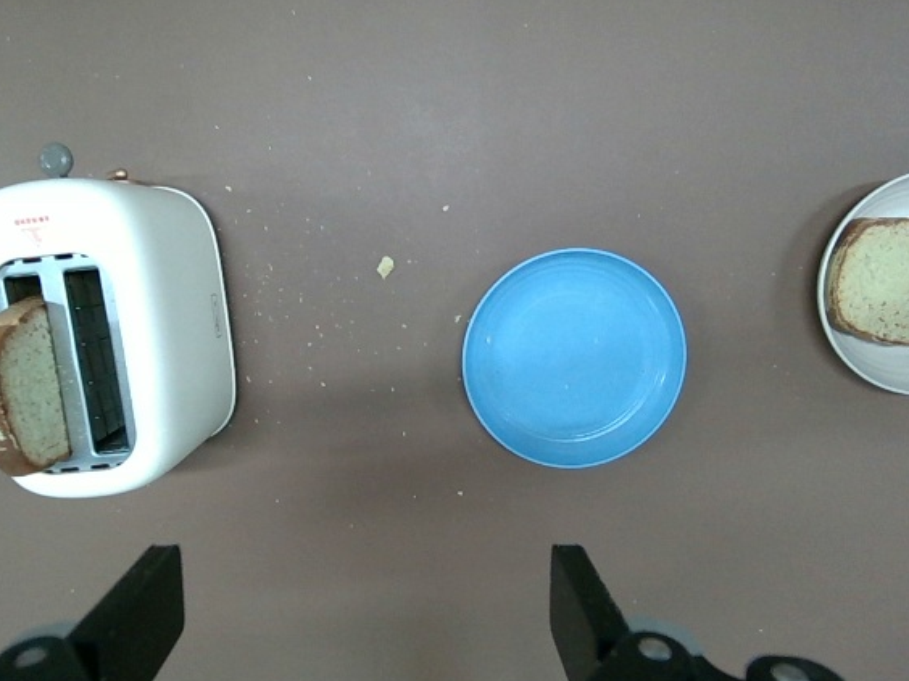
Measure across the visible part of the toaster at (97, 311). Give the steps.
Actual size ≈ 21.3 cm
Opposite edges: (77, 179), (125, 489)
Size in pixels = √((125 - 77)² + (489 - 179)²) = 314 px
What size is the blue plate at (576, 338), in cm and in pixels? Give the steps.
Actual size ≈ 19.8 cm
Opposite edges: (463, 358), (685, 358)
Size in pixels = 685 - 463 = 222 px
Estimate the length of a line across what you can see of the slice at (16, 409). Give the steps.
Actual size ≈ 10.3 cm
Opposite edges: (0, 312), (27, 474)
Size in pixels = √((27 - 0)² + (474 - 312)²) = 164 px
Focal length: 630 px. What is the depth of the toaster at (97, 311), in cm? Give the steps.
Distance = focal length · actual size / size in pixels = 630 · 21.3 / 314 = 42.7 cm
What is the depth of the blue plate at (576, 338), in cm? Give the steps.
Distance = focal length · actual size / size in pixels = 630 · 19.8 / 222 = 56.2 cm
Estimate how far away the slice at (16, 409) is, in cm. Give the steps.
Distance = focal length · actual size / size in pixels = 630 · 10.3 / 164 = 39.6 cm
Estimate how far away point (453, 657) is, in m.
0.618
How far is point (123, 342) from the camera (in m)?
0.417
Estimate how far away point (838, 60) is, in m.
0.536
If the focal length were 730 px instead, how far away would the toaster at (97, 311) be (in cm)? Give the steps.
Distance = focal length · actual size / size in pixels = 730 · 21.3 / 314 = 49.5 cm
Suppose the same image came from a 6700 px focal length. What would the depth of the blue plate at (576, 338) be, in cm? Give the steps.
Distance = focal length · actual size / size in pixels = 6700 · 19.8 / 222 = 597.6 cm
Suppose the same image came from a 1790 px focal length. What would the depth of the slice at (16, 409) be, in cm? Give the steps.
Distance = focal length · actual size / size in pixels = 1790 · 10.3 / 164 = 112.4 cm
